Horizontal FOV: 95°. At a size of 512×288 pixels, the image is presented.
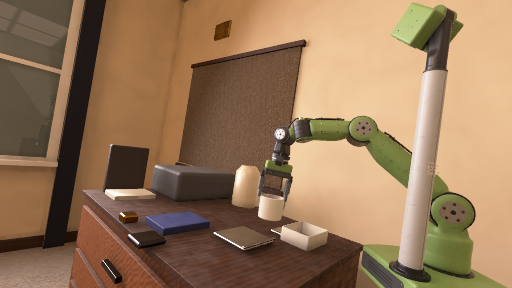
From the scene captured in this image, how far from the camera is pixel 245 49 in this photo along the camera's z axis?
7.354 ft

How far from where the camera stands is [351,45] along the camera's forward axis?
1566mm

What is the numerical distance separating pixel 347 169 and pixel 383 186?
222mm

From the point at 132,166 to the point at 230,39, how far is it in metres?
1.61

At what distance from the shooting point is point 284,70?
1.88m

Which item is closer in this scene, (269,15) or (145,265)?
(145,265)

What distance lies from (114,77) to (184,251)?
2501 millimetres

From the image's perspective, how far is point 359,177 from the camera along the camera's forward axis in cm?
143.5

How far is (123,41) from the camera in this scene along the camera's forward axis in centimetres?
264.7

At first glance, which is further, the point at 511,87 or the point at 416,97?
the point at 416,97

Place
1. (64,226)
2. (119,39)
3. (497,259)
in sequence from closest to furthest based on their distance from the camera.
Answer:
(497,259)
(64,226)
(119,39)

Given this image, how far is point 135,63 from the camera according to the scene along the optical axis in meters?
2.76

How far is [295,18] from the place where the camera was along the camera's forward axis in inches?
74.69

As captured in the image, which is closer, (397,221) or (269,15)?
(397,221)

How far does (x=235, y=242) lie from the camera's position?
883 millimetres

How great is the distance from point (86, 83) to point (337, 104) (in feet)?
7.79

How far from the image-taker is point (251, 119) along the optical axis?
205.4cm

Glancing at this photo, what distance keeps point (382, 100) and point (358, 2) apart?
0.70 metres

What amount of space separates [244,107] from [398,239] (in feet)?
4.86

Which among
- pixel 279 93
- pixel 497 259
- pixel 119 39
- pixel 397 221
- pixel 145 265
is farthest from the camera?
pixel 119 39

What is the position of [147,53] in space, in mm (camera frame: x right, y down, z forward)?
(-1304, -1087, 2851)

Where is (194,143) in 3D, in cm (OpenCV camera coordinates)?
(-66.6, -0.5, 256.7)

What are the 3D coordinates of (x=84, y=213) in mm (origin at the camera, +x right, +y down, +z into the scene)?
(-901, 365, 1247)
